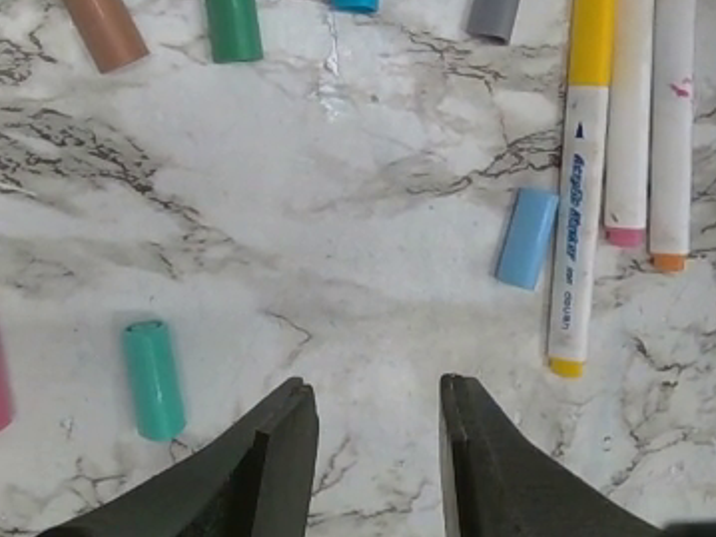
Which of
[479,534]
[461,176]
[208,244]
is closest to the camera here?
[479,534]

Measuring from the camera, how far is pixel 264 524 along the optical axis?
95mm

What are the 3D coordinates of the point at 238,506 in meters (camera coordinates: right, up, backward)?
(-0.013, -0.026, -0.087)

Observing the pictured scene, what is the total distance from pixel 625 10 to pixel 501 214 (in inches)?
2.81

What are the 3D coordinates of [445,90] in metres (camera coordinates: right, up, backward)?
(0.026, 0.051, -0.228)

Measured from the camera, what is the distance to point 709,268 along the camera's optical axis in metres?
0.272

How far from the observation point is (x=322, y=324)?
9.01 inches

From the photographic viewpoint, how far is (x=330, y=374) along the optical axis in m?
0.233

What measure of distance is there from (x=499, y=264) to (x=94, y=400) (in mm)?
123

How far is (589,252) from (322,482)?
4.29 inches

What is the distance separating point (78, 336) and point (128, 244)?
27mm

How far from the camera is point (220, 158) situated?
21.1 cm

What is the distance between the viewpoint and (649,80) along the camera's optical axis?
238mm

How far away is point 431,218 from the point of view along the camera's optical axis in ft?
0.767

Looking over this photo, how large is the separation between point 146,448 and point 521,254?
12.3cm

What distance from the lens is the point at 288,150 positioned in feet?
0.709

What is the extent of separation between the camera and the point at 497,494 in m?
0.086

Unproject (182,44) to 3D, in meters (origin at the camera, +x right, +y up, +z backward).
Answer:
(-0.044, 0.056, -0.203)

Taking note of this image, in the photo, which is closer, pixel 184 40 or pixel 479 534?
pixel 479 534

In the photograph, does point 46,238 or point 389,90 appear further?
point 389,90

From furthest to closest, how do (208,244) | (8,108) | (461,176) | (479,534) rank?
(461,176) → (208,244) → (8,108) → (479,534)

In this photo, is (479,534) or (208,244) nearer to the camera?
(479,534)

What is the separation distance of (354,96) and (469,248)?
58mm
